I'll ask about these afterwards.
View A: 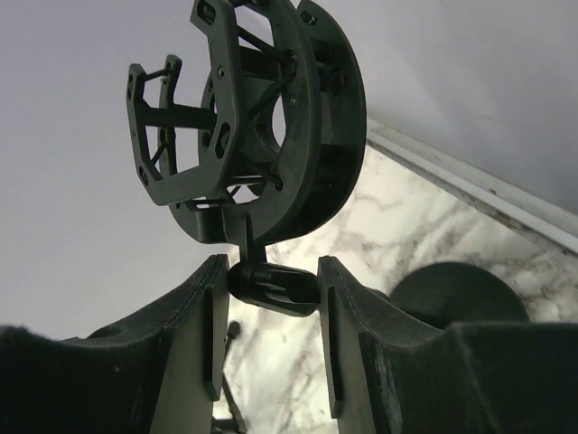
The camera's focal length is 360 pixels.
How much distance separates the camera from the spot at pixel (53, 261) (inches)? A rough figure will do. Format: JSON {"value_in": 16}
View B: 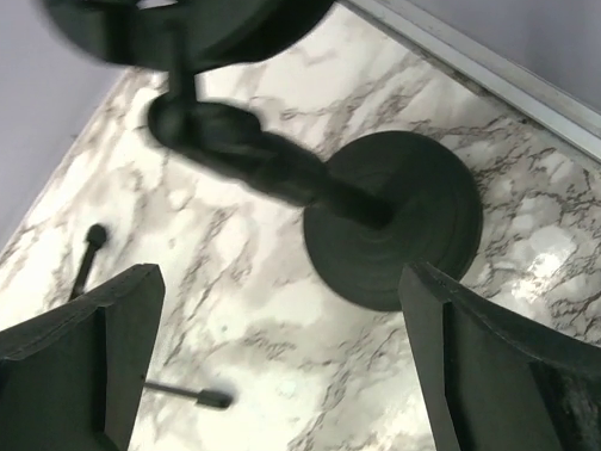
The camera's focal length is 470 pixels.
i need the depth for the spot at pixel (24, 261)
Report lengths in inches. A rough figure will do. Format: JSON {"value_in": 18}
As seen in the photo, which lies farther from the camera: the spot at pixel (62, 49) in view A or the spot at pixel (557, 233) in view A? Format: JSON {"value": "spot at pixel (62, 49) in view A"}
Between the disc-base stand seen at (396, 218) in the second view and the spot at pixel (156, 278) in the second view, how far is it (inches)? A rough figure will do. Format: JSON {"value_in": 6}
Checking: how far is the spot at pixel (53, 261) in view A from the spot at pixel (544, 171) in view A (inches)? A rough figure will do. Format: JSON {"value_in": 19}
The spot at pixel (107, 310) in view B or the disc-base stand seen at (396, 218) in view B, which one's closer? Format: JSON {"value": "spot at pixel (107, 310) in view B"}
